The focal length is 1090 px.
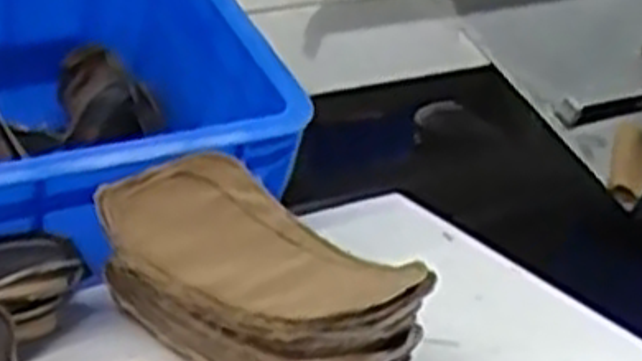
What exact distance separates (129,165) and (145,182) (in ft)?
0.06

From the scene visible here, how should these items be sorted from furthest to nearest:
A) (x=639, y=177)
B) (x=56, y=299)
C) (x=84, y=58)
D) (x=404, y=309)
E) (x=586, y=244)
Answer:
1. (x=586, y=244)
2. (x=639, y=177)
3. (x=84, y=58)
4. (x=56, y=299)
5. (x=404, y=309)

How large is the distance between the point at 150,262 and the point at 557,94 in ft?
2.02

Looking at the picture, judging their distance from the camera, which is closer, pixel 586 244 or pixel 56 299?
pixel 56 299

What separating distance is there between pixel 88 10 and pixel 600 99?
20.66 inches

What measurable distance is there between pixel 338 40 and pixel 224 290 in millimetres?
604

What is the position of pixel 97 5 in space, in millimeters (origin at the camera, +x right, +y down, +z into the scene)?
(-191, -149, 926)

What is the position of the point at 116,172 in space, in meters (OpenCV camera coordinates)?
(-0.119, -0.005, 0.631)

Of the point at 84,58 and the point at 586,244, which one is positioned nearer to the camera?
the point at 84,58

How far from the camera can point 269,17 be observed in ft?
3.58

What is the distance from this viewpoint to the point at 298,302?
1.795 ft

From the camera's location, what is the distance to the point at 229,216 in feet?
2.01

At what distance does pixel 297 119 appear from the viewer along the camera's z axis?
69.5cm

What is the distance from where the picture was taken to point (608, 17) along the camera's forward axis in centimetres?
122.6

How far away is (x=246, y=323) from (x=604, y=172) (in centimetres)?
58.7

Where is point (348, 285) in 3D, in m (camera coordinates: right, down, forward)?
(0.014, 0.055, 0.566)

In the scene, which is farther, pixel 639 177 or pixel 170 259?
pixel 639 177

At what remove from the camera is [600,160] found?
1031 mm

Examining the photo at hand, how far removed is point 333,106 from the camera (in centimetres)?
103.5

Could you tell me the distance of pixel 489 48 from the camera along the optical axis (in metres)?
1.13

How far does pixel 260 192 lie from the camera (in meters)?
0.64

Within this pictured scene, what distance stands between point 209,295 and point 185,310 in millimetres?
16

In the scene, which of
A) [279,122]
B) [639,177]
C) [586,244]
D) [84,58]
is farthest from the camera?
[586,244]
